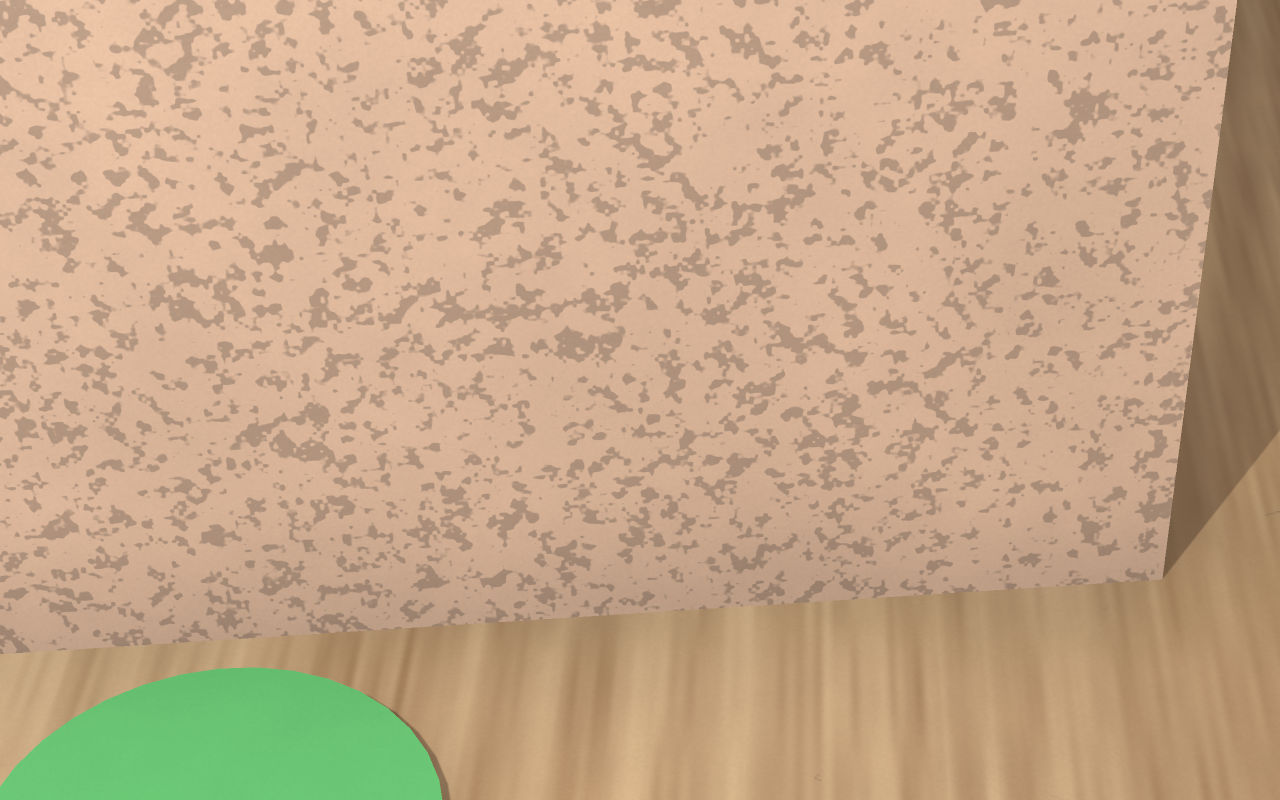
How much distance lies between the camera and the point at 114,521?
49.1 cm

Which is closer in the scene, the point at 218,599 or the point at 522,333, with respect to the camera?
the point at 522,333

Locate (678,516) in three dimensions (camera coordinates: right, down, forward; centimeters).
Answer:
(0.8, 2.5, 49.8)

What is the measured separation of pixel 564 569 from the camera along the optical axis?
506 millimetres

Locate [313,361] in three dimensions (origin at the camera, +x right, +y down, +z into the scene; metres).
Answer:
(-0.065, -0.008, 0.469)

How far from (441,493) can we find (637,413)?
45 mm

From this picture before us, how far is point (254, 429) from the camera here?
0.48 metres

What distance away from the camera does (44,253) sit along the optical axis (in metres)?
0.45

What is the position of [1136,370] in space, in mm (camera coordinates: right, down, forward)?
(101, -6, 481)

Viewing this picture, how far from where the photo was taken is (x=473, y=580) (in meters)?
0.51

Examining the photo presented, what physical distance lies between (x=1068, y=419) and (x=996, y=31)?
94mm

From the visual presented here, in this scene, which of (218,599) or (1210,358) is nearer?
(218,599)

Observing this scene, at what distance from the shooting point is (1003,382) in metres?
0.48

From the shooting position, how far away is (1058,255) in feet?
1.52

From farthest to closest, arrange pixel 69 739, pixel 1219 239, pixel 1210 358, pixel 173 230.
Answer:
pixel 1219 239 > pixel 1210 358 > pixel 69 739 > pixel 173 230

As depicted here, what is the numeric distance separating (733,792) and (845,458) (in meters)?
0.07

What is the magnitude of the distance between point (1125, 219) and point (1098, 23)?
0.145ft

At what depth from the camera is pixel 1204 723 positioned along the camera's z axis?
482 mm

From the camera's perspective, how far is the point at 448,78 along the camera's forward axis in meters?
0.43

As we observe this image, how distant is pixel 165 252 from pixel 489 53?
76mm

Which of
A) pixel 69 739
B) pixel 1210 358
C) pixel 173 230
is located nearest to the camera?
pixel 173 230

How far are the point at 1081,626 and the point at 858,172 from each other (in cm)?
12.1

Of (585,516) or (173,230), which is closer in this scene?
(173,230)
